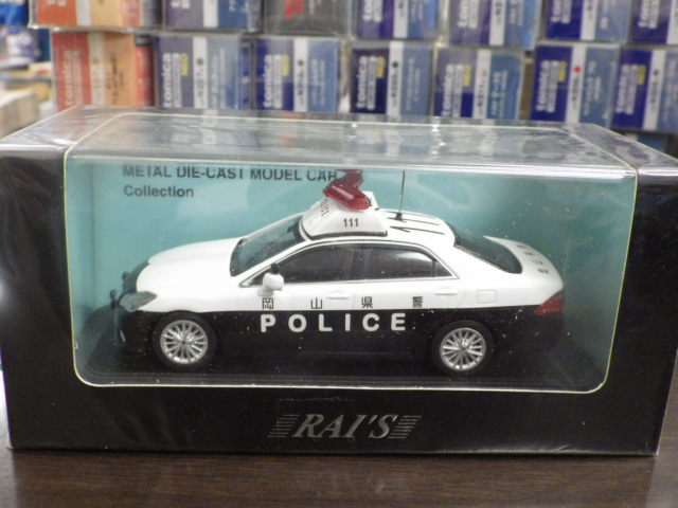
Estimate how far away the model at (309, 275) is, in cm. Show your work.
Endpoints: (110, 293), (564, 305)
Real size ≈ 11.6 cm
Apparent size = √((564 − 110)² + (305 − 293)²) = 454 px
Focal length ≈ 800 px
Depth = focal length × real size ÷ apparent size = 800 × 11.6 ÷ 454 = 20.4 cm
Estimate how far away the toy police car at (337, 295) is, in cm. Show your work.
Endpoints: (111, 295), (564, 303)
Real size ≈ 11.6 cm
Apparent size = √((564 − 111)² + (303 − 295)²) = 453 px
Depth = focal length × real size ÷ apparent size = 800 × 11.6 ÷ 453 = 20.5 cm
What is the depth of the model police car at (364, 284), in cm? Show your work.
Endpoints: (109, 295), (563, 304)
Real size ≈ 11.6 cm
Apparent size = √((563 − 109)² + (304 − 295)²) = 454 px
Depth = focal length × real size ÷ apparent size = 800 × 11.6 ÷ 454 = 20.4 cm
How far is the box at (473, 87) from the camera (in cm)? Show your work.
Endpoints: (435, 83), (522, 83)
Real size ≈ 4.9 cm
Apparent size = 522 − 435 = 87 px
Depth = focal length × real size ÷ apparent size = 800 × 4.9 ÷ 87 = 45.1 cm
